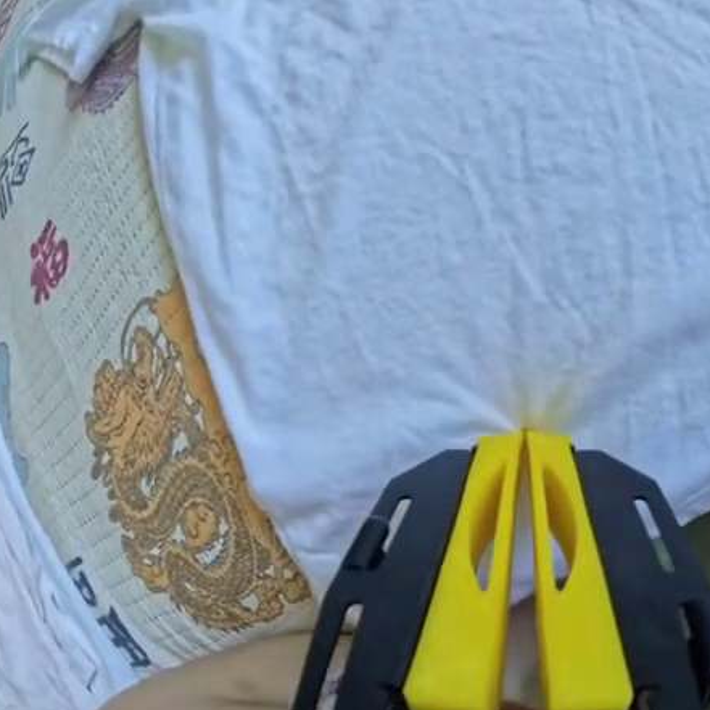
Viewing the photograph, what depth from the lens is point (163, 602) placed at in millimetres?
267

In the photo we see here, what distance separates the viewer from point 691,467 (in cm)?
14.9

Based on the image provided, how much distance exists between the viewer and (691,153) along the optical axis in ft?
0.471

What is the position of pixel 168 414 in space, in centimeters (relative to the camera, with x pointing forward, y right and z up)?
(25.9, -10.9, -3.0)

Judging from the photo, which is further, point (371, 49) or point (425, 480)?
point (371, 49)

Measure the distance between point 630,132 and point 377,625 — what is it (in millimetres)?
197

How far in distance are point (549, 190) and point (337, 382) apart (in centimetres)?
12.3

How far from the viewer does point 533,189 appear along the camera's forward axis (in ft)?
0.560

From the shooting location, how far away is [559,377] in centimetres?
16.6

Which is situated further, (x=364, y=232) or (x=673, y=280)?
(x=364, y=232)

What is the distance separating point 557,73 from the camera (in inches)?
6.55

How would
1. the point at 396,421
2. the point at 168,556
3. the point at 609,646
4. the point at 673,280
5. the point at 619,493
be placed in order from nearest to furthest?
the point at 609,646 < the point at 619,493 < the point at 673,280 < the point at 396,421 < the point at 168,556

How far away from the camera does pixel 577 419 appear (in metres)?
0.164

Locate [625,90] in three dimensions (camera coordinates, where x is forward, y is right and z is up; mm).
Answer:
(155, 103, 120)

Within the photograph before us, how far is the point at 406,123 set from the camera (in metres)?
0.193

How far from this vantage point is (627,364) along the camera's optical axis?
0.508 ft

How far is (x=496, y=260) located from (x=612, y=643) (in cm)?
15.2

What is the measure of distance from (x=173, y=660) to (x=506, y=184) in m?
0.356

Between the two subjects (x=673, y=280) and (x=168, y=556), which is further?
(x=168, y=556)

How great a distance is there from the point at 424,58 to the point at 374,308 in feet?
0.389

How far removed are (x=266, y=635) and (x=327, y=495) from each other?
0.120m

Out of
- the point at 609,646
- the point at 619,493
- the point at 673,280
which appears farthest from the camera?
the point at 673,280

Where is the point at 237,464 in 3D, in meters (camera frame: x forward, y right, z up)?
(0.240, -0.064, -0.055)
